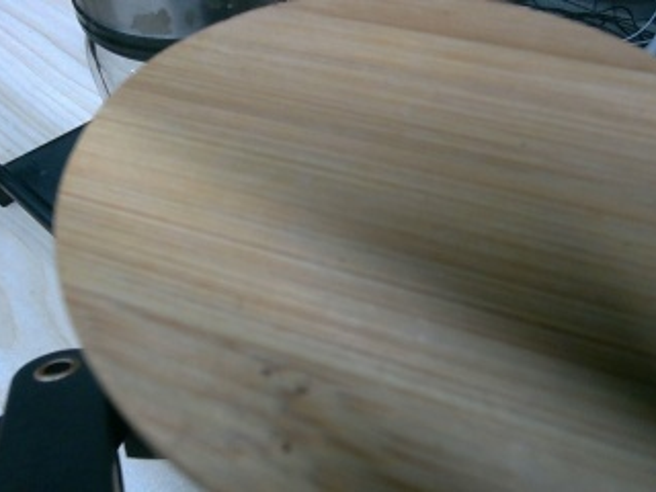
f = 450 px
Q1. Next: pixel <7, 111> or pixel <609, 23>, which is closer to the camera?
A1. pixel <7, 111>

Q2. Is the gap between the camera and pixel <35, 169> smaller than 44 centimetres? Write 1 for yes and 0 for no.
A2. 1

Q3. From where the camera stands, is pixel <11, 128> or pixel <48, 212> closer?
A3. pixel <48, 212>

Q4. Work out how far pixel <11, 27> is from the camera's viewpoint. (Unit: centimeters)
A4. 30.2 centimetres

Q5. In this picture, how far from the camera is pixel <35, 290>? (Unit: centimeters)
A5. 17.8 centimetres

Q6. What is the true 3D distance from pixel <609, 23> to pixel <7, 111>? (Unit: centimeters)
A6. 199.7 centimetres

